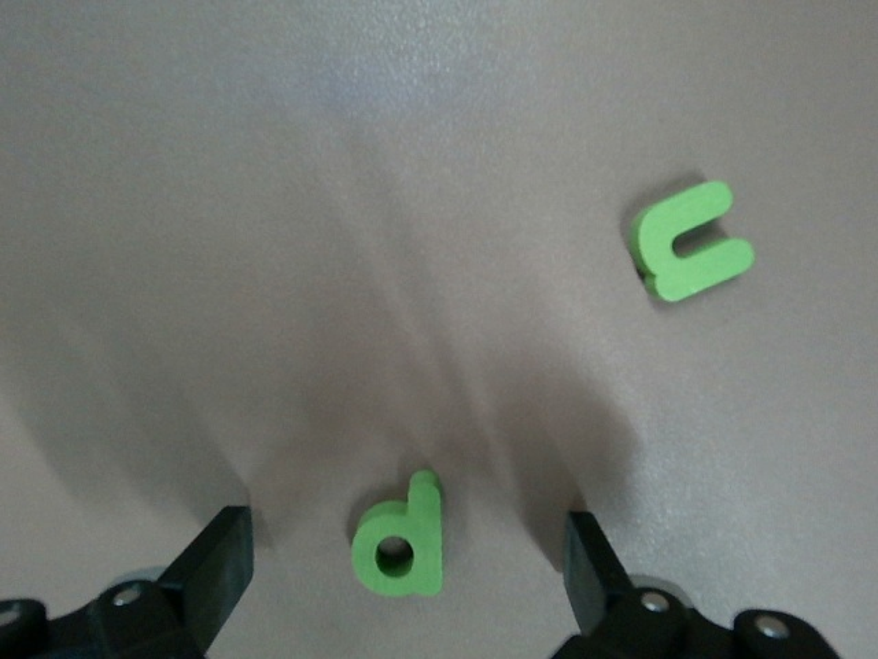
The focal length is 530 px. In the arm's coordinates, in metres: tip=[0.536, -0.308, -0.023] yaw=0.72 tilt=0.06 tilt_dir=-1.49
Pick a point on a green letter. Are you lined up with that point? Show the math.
Green letter: at (416, 521)
Going straight down, the gripper lands at: (409, 536)
Error right in the picture ~ 0.005 m
Error up in the picture ~ 0.016 m
Picture right, in the arm's axes = (cos(yaw), sin(yaw)) = (cos(0.72), sin(0.72)) = (0.752, 0.659)
Picture up, in the arm's axes = (-sin(yaw), cos(yaw)) = (-0.659, 0.752)
Move = error right * picture right + error up * picture up = 0.005 * (0.752, 0.659) + 0.016 * (-0.659, 0.752) = (-0.007, 0.015) m
New position = tip + move = (0.536, -0.308) + (-0.007, 0.015) = (0.529, -0.293) m
Length of the move = sqrt((-0.007)**2 + 0.015**2) = 0.017 m
Lined up (within 0.02 m)? 0.017 < 0.02, so yes
